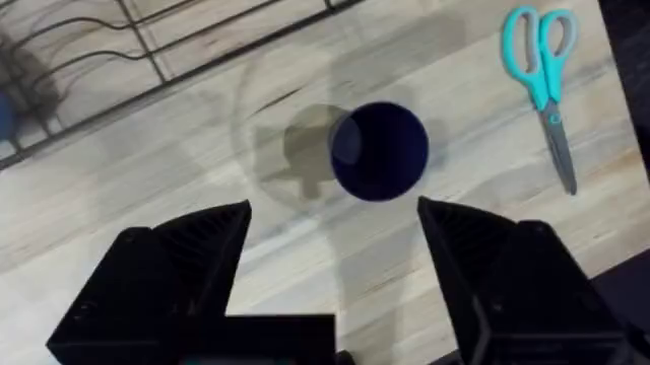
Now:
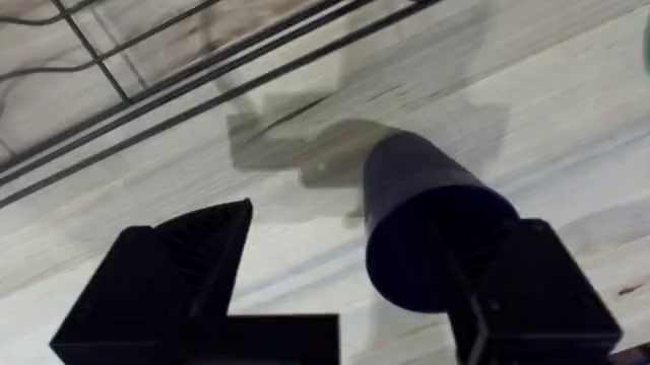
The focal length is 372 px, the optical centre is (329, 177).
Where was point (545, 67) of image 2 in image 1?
[443, 69]
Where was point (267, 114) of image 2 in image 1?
[259, 99]
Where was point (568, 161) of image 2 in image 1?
[470, 136]
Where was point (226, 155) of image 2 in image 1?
[227, 132]
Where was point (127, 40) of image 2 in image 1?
[167, 43]
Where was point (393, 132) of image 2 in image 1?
[347, 114]
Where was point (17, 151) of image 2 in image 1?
[68, 126]
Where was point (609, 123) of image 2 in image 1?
[491, 108]
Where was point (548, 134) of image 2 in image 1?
[453, 116]
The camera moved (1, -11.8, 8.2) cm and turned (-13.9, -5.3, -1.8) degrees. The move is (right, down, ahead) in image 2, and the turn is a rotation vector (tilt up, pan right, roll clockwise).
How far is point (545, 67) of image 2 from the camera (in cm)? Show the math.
Same point in image 1: (443, 69)
Lens distortion: small
With the camera's turn undone = (443, 69) rotated by (13.9, 5.3, 1.8) degrees = (503, -40)
Parallax in y = -40 − 67 = -107 px
Pixels from centre = -40 − 177 = -217 px
Depth = (focal length × move down − pixels from centre × move ahead) ÷ parallax = (372 × (-11.8) − (-217) × 8.2) ÷ (-107) = (-4389.6 − (-1779.4)) ÷ (-107) = -2610.2 ÷ (-107) = 24.4 cm
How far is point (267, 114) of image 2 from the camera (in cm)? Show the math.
Same point in image 1: (259, 99)
Lens distortion: small
With the camera's turn undone = (259, 99) rotated by (13.9, 5.3, 1.8) degrees = (294, -2)
Parallax in y = -2 − 114 = -116 px
Pixels from centre = -2 − 177 = -179 px
Depth = (focal length × move down − pixels from centre × move ahead) ÷ parallax = (372 × (-11.8) − (-179) × 8.2) ÷ (-116) = (-4389.6 − (-1467.8)) ÷ (-116) = -2921.8 ÷ (-116) = 25.2 cm
